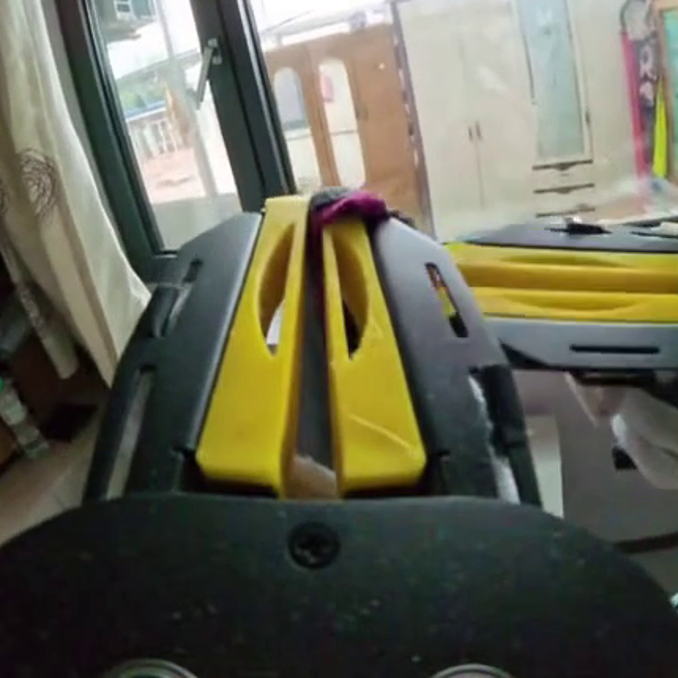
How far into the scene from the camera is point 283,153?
116.3cm

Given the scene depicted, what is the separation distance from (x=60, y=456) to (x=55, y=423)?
0.151 meters

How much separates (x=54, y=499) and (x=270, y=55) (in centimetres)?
135.5

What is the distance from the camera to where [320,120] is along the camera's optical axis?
1.126 m

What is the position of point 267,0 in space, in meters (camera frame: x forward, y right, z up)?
(0.930, -0.199, 0.900)

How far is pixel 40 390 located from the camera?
3.782 ft

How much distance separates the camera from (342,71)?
1033mm

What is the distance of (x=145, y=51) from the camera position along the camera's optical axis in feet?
3.528

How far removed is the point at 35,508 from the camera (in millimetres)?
957

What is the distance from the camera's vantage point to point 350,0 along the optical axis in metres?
0.903

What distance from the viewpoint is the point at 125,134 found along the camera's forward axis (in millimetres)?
1253

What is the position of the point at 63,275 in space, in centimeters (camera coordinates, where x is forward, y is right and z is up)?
(90.7, -64.4, 11.3)

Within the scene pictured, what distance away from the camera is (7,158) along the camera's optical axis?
31.58 inches

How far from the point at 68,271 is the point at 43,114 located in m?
0.366

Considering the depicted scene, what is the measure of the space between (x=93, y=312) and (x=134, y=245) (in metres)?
0.578

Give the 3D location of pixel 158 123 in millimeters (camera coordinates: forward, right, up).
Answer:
(1210, -591, 661)

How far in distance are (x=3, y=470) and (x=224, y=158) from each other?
1.137m

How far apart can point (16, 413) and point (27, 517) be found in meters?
0.282
